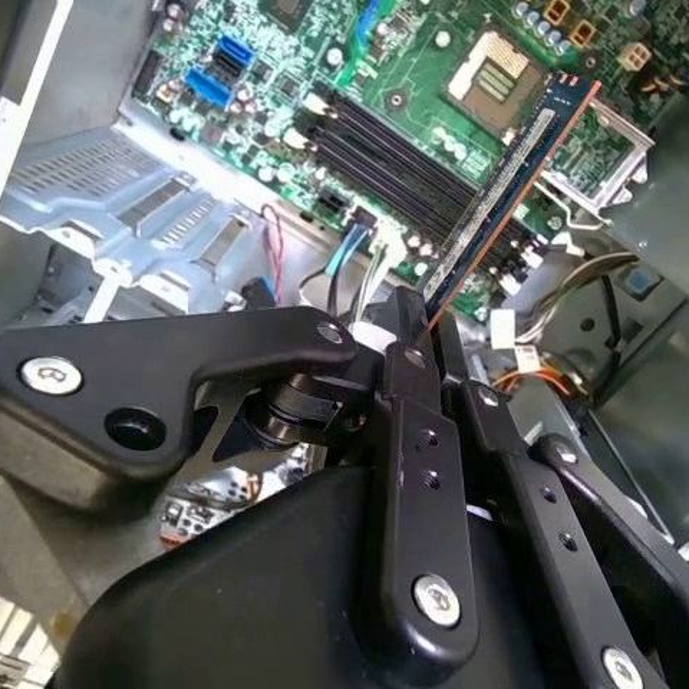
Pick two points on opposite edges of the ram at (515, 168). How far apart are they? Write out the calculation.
True size ≈ 6.4 cm
Edge pixels: (425, 299), (578, 79)
Size in the image = √((578 - 425)² + (299 - 79)²) = 268 px
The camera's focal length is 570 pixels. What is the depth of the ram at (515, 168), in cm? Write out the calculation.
Depth = focal length · true size / size in the image = 570 · 6.4 / 268 = 13.6 cm
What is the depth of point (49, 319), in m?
0.33
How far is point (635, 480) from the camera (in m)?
0.31
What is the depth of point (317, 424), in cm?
10.8
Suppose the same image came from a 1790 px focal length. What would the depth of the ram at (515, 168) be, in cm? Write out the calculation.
Depth = focal length · true size / size in the image = 1790 · 6.4 / 268 = 42.7 cm
